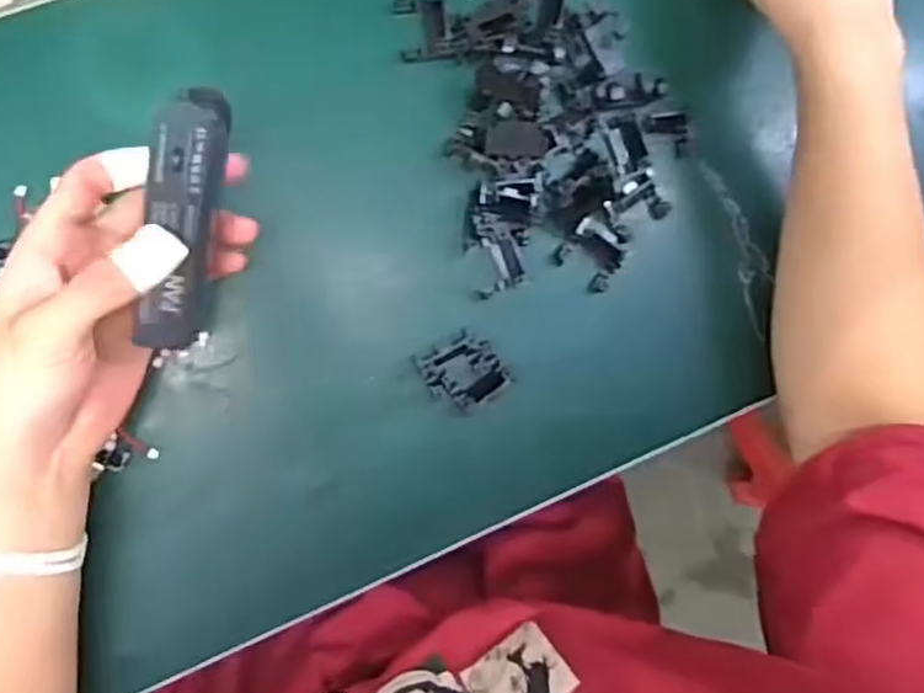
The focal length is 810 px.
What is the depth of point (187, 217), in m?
0.32
